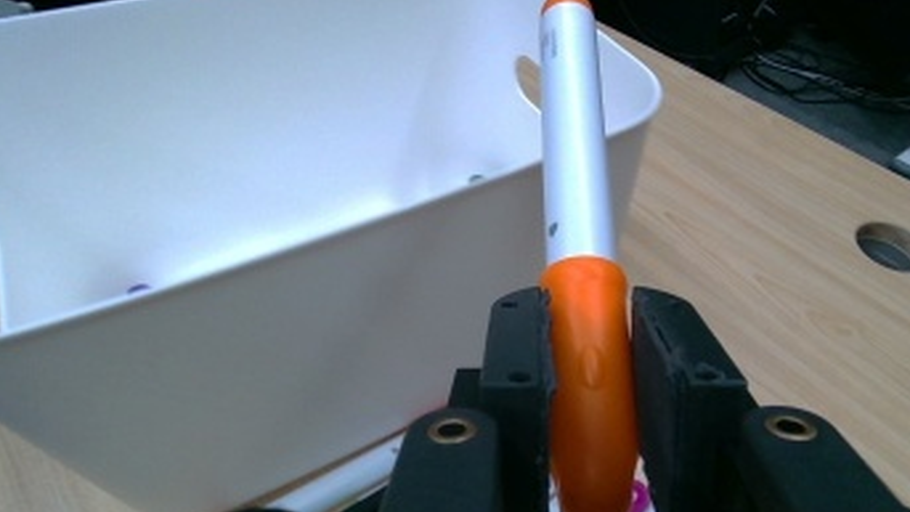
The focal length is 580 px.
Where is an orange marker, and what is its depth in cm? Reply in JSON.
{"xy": [592, 441], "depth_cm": 9.0}
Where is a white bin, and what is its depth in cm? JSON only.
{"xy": [245, 131], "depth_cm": 30.6}
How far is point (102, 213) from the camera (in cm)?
29.0
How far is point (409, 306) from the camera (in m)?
0.209
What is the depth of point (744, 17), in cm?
175.8
